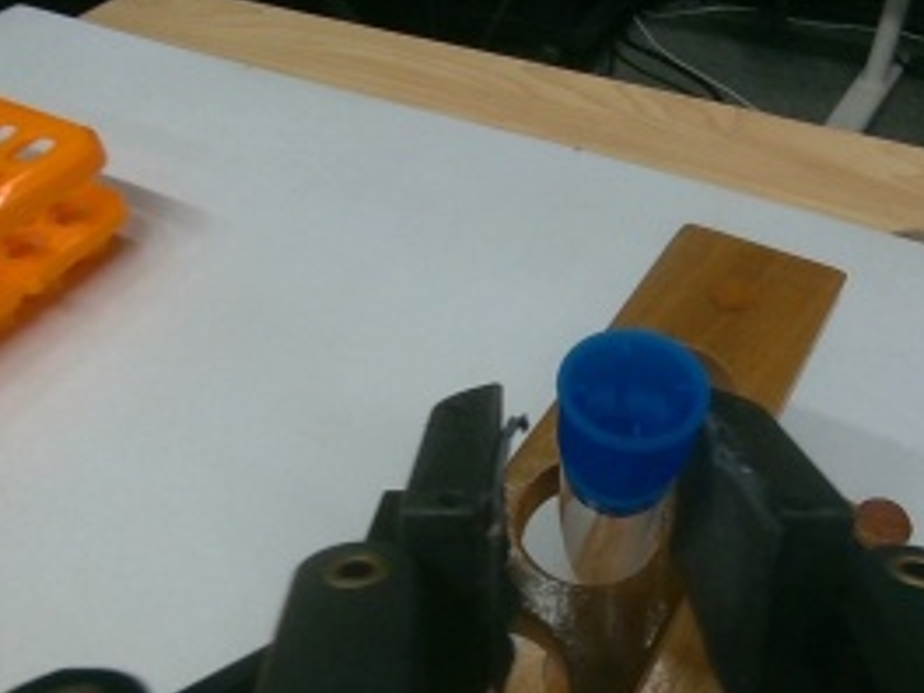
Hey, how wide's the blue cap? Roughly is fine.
Roughly 12 millimeters
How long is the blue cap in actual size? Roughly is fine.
Roughly 18 millimeters
